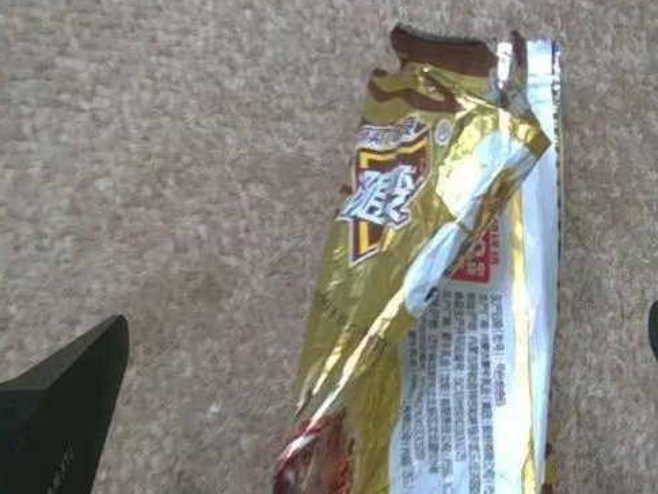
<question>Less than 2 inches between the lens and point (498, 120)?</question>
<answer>nope</answer>
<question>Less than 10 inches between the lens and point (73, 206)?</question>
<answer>yep</answer>
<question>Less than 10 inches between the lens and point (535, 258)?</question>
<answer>yep</answer>
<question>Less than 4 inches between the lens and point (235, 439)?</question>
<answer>nope</answer>
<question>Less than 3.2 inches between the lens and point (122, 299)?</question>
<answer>nope</answer>
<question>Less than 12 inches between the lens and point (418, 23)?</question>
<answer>yep</answer>
